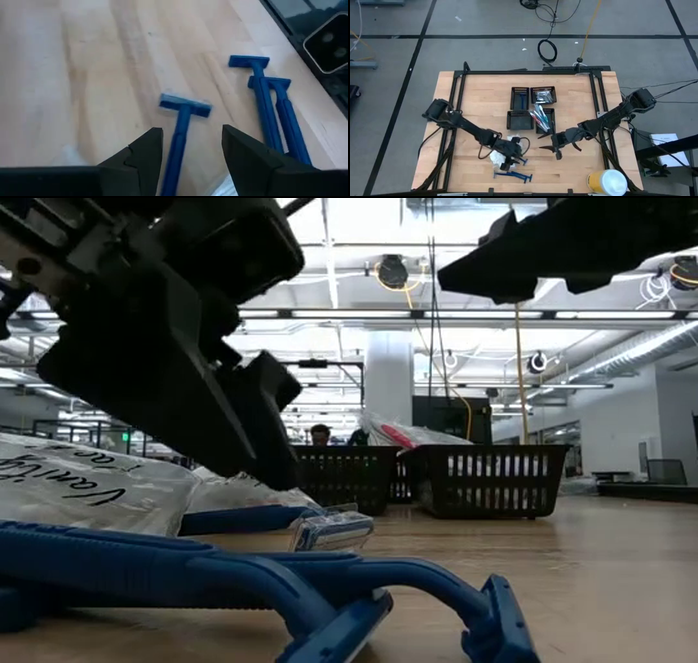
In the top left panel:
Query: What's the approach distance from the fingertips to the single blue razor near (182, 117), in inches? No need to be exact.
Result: 1 inch ahead.
